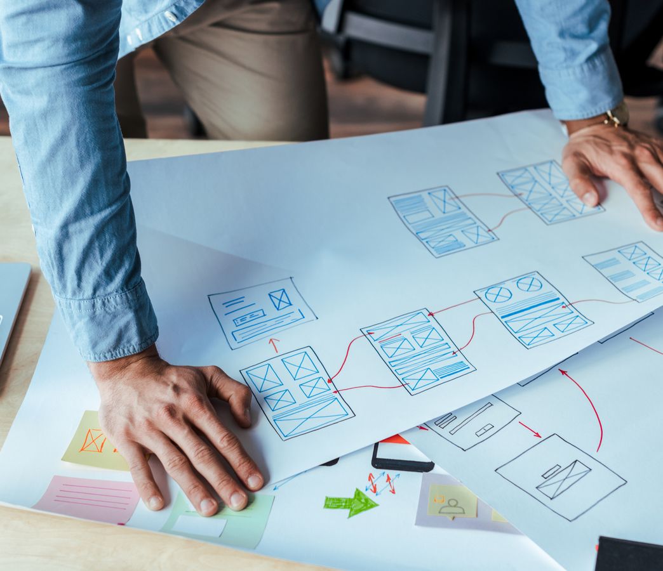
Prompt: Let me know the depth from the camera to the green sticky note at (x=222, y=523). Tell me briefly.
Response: That's 0.81 metres.

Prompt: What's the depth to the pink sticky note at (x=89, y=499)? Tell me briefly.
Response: Roughly 0.83 metres from the viewpoint.

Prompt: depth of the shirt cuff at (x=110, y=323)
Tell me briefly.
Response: Around 0.90 metres.

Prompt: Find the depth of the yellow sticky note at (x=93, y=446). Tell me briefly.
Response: Its depth is about 0.87 metres.

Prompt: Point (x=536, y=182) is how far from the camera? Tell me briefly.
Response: 1.14 metres or so.

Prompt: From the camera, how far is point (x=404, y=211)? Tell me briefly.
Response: Somewhere near 1.08 metres.

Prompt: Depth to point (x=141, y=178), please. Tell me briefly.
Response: Roughly 1.06 metres.

